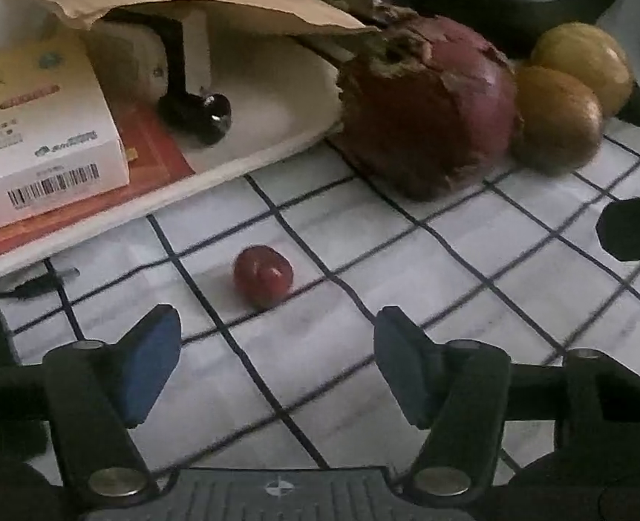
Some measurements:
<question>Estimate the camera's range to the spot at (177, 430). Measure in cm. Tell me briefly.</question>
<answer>The range from the camera to the spot at (177, 430) is 16.1 centimetres.</answer>
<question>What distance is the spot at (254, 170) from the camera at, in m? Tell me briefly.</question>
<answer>The distance between the lens and the spot at (254, 170) is 0.229 metres.</answer>
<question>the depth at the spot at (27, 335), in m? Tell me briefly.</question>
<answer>From the lens, the spot at (27, 335) is about 0.180 metres away.</answer>
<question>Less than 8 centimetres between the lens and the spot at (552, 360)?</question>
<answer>No</answer>
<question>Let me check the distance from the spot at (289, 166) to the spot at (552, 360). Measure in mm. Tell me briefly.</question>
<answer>Between the spot at (289, 166) and the spot at (552, 360), the distance is 139 millimetres.</answer>
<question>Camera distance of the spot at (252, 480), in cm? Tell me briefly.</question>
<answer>From where the picture was taken, the spot at (252, 480) is about 6.5 centimetres away.</answer>
